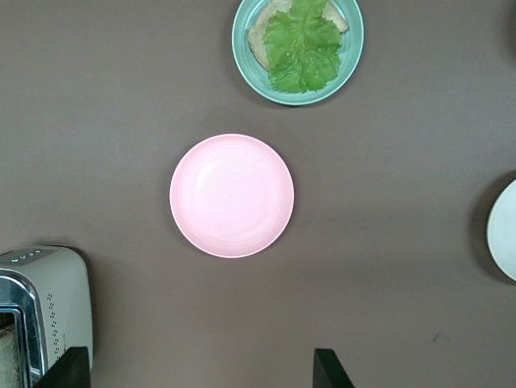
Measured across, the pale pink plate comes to 20.4 cm.
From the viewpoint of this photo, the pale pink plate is 63.4 cm away.
